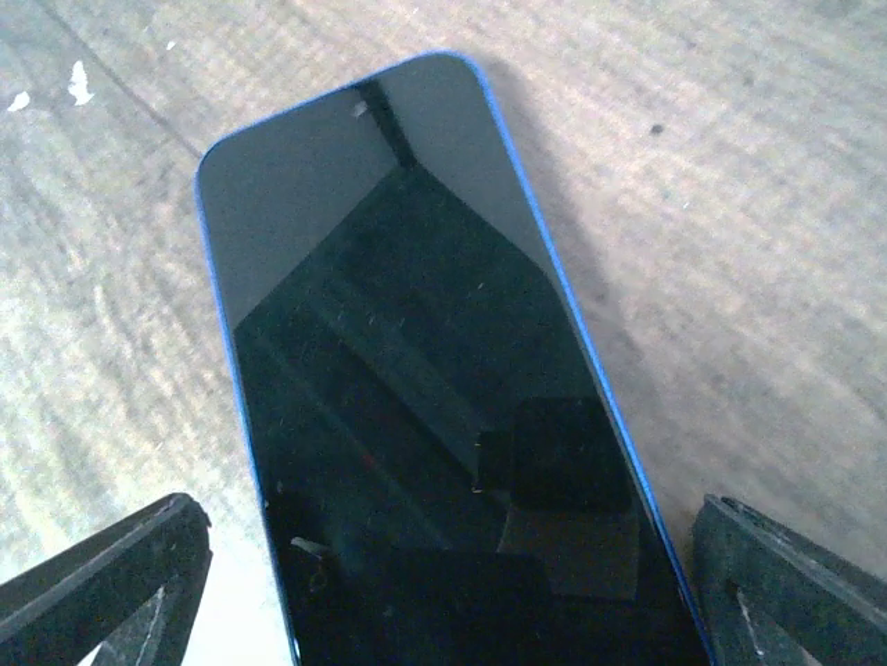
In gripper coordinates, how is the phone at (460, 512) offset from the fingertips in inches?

Right 0.1 inches; up 0.1 inches; forward 0.1 inches

